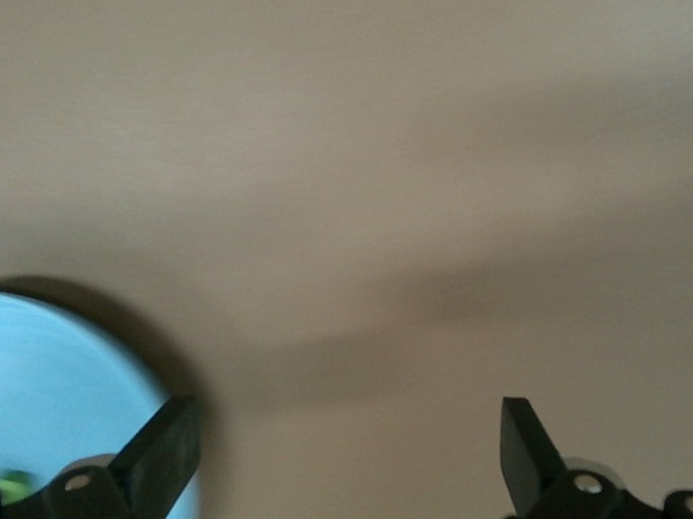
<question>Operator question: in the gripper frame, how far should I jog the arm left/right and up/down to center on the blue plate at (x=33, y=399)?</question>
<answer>17.8 centimeters left; 3.8 centimeters down</answer>
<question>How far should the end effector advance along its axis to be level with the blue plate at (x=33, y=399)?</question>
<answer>10.8 centimeters</answer>
